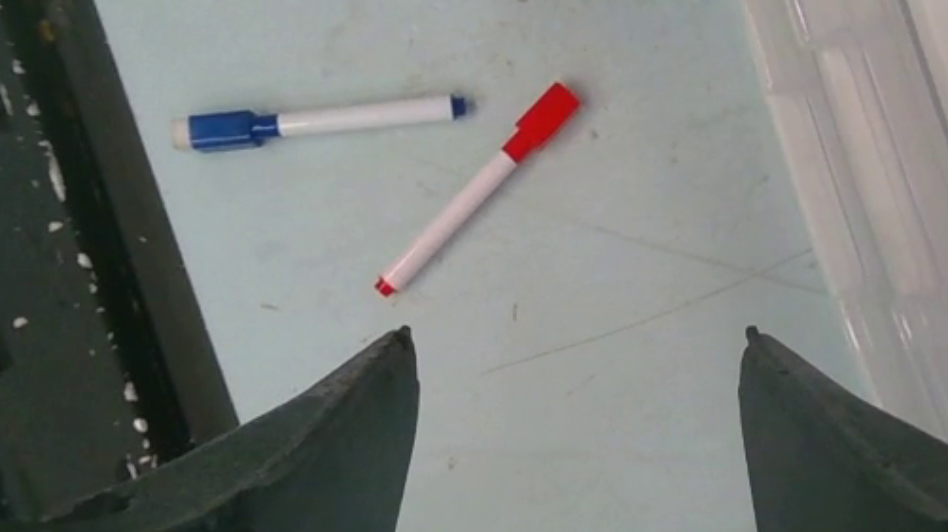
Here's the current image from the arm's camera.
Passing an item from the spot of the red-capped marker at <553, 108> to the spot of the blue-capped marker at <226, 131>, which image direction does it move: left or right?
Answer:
left
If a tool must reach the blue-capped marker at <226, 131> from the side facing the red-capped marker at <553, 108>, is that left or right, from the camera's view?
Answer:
right
